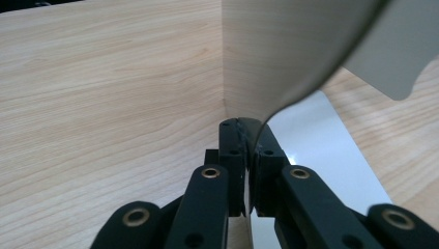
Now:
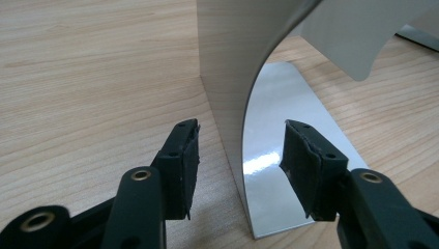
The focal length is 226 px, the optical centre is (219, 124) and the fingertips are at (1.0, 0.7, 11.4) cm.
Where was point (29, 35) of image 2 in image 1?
[6, 71]
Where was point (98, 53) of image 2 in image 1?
[71, 86]
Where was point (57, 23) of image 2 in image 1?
[35, 56]
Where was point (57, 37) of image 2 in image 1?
[33, 71]
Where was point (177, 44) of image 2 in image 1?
[151, 71]
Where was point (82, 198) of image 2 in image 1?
out of view
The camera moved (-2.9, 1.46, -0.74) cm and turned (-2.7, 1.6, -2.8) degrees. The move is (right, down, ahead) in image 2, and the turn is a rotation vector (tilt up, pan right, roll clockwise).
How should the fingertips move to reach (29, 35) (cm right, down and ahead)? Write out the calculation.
Match in image 1: (6, 71)
Lens distortion: small
With the camera's turn undone = (6, 71) rotated by (2.7, -1.6, 2.8) degrees = (-6, 47)
Parallax in x = -6 - 29 = -35 px
Pixels from centre = -6 - 219 = -225 px
Depth = (focal length · move right - pixels from centre · move ahead) / parallax = (226 · (-2.9) - (-225) · (-0.74)) / (-35) = (-655.4 - 166.5) / (-35) = -821.9 / (-35) = 23.5 cm
Right of the camera ≈ -20.0 cm
Down from the camera ≈ -9.4 cm
Offset = (right, down, depth) - fingertips = (-20.0, -9.4, 23.5) - (1.0, 0.7, 11.4) = (-21.0, -10.1, 12.1) cm
Between the fingers? no
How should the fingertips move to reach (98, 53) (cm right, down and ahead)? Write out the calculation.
Match in image 1: (71, 86)
Lens distortion: small
With the camera's turn undone = (71, 86) rotated by (2.7, -1.6, 2.8) degrees = (63, 67)
Parallax in x = 63 - 98 = -35 px
Pixels from centre = 63 - 219 = -156 px
Depth = (focal length · move right - pixels from centre · move ahead) / parallax = (226 · (-2.9) - (-156) · (-0.74)) / (-35) = (-655.4 - 115.44) / (-35) = -770.84 / (-35) = 22.0 cm
Right of the camera ≈ -11.9 cm
Down from the camera ≈ -7.0 cm
Offset = (right, down, depth) - fingertips = (-11.9, -7.0, 22.0) - (1.0, 0.7, 11.4) = (-12.9, -7.7, 10.6) cm
Between the fingers? no
